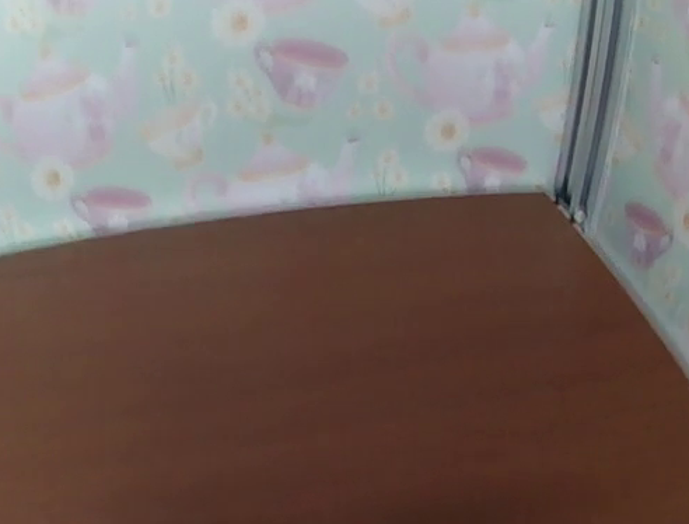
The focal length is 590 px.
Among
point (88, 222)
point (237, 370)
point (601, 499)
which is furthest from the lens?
point (88, 222)

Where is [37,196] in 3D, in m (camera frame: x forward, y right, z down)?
(0.433, -0.251, -0.059)

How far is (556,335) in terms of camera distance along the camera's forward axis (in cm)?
32.2

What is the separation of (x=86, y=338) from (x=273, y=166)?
21.4 centimetres

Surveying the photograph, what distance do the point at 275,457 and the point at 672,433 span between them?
0.202 m

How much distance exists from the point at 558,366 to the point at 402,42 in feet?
0.875

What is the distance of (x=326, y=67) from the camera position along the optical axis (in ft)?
1.410

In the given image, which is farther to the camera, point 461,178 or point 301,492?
point 461,178

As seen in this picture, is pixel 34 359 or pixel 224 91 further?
pixel 224 91

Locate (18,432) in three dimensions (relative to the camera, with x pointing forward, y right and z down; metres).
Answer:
(0.259, -0.169, 0.082)

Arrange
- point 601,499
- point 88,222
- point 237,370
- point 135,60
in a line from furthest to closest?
point 88,222 > point 135,60 > point 237,370 > point 601,499

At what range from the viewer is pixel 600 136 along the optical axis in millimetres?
467

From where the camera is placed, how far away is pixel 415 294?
1.144ft

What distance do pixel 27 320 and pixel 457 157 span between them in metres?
0.359

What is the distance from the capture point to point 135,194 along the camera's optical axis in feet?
1.490

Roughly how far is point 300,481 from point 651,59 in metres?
0.394

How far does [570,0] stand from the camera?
42.3 centimetres

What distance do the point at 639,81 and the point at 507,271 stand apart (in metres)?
0.207

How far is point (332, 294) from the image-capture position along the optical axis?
0.348m

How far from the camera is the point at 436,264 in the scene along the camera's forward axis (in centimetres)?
37.3

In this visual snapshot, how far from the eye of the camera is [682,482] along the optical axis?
23.6 centimetres

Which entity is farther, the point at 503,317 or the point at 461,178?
the point at 461,178

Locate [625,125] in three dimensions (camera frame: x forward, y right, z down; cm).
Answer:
(44.0, 23.1, -11.9)
